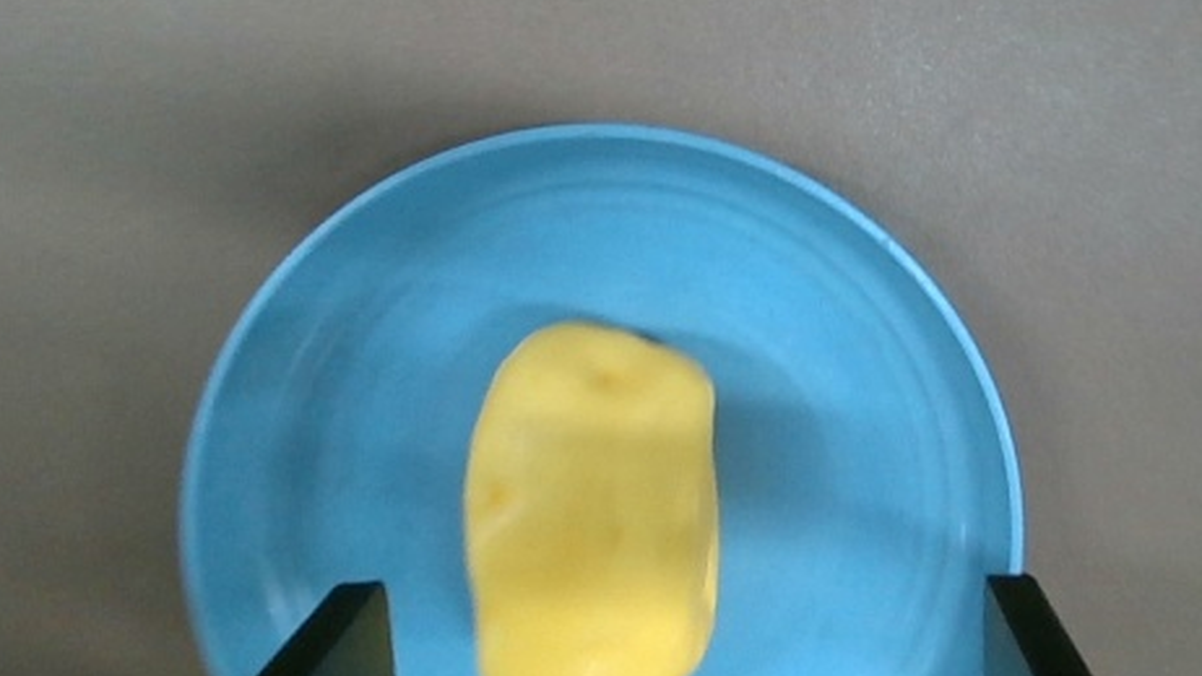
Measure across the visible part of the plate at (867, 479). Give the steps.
Real span ≈ 19.5 cm
Edges: (183, 491), (1018, 491)
Span in the image = 1018 - 183 = 835 px
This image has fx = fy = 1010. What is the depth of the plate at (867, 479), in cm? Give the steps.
Depth = focal length · real span / span in the image = 1010 · 19.5 / 835 = 23.6 cm
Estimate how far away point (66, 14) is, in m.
0.24
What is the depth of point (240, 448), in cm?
23.8
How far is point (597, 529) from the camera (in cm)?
20.9
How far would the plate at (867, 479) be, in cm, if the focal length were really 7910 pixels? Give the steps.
Depth = focal length · real span / span in the image = 7910 · 19.5 / 835 = 184.7 cm
